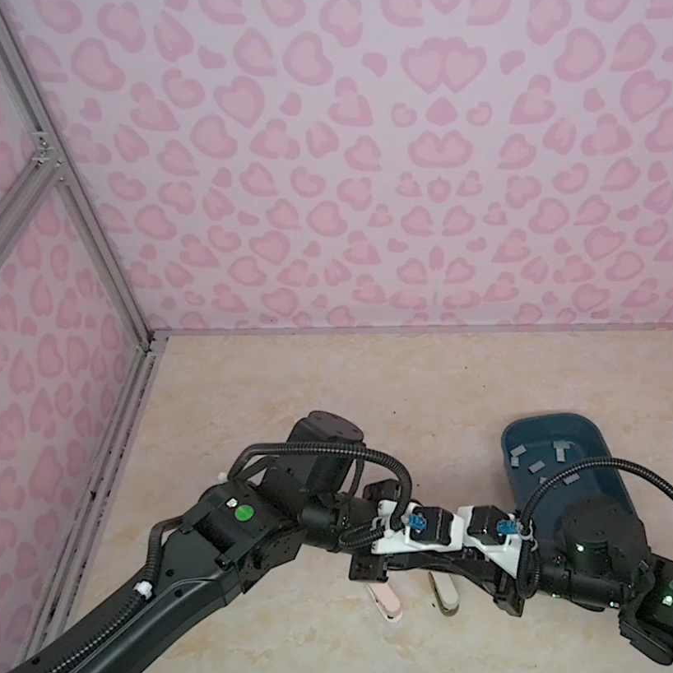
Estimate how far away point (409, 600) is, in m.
0.89
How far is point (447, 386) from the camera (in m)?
1.15
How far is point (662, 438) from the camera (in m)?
1.07
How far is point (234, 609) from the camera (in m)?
0.89
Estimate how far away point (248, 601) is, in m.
0.89
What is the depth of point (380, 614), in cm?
86.8
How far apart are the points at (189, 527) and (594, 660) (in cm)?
60.5
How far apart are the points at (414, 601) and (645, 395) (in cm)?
57.4
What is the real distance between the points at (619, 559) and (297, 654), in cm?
49.6
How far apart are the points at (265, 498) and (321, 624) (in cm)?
40.5
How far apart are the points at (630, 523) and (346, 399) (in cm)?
66.1
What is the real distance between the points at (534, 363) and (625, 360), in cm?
17.7
